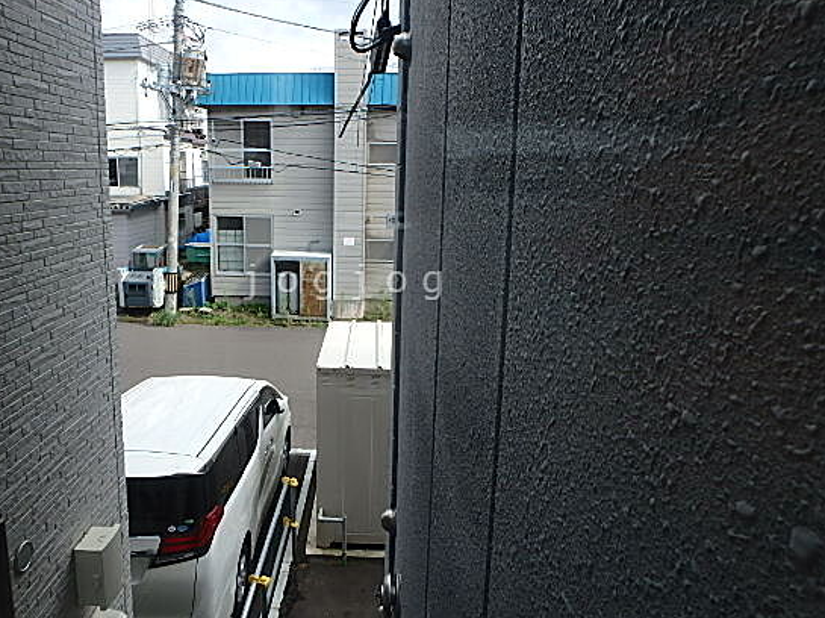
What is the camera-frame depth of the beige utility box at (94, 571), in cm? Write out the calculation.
Opposite edges: (98, 526), (97, 607)
Real span across the view: about 37.7 cm
Span in the image = sqrt((98 - 97)^2 + (607 - 526)^2) = 81 px
Focal length: about 590 px
Distance = focal length * real span / span in the image = 590 * 37.7 / 81 = 274.6 cm
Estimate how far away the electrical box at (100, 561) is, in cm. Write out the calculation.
Opposite edges: (99, 526), (99, 607)
Real span across the view: about 38.0 cm
Span in the image = 607 - 526 = 81 px
Distance = focal length * real span / span in the image = 590 * 38.0 / 81 = 276.8 cm
